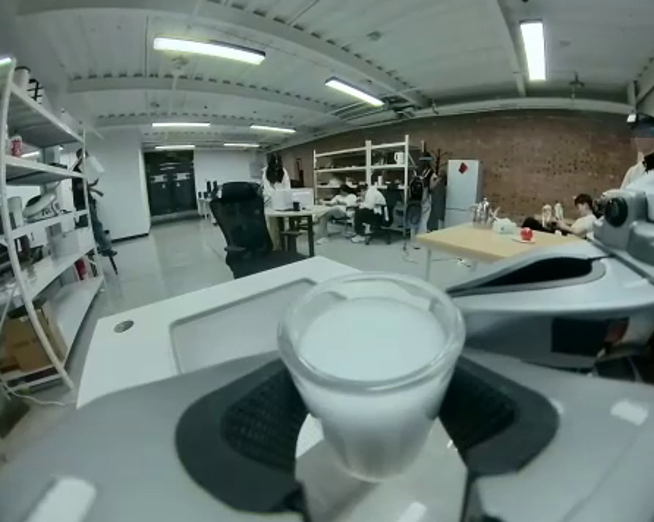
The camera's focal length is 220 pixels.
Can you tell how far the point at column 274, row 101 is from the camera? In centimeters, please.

approx. 329.7 centimeters

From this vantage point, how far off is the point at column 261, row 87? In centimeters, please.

approx. 299.2 centimeters

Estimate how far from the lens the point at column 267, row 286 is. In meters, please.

approx. 0.600 meters

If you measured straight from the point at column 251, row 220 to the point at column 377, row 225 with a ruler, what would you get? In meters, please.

approx. 2.127 meters

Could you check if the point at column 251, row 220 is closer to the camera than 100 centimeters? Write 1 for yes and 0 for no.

0

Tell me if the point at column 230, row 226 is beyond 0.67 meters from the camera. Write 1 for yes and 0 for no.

1

